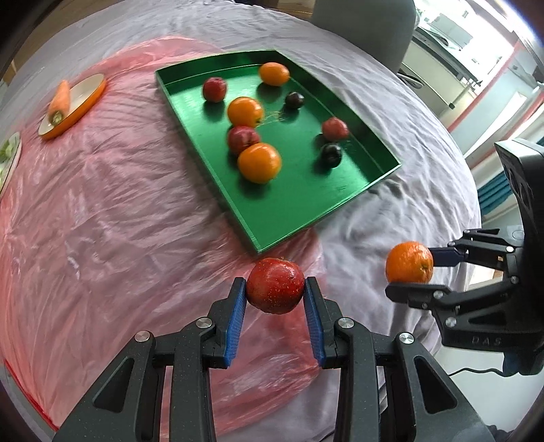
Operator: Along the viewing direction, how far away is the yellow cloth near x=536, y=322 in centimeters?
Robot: not in view
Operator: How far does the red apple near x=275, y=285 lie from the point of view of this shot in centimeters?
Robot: 10.5
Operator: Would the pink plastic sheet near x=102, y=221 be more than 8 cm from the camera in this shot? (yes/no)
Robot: yes
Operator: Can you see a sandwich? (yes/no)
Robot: no
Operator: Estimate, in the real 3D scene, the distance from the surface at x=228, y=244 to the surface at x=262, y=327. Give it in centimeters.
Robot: 7.6
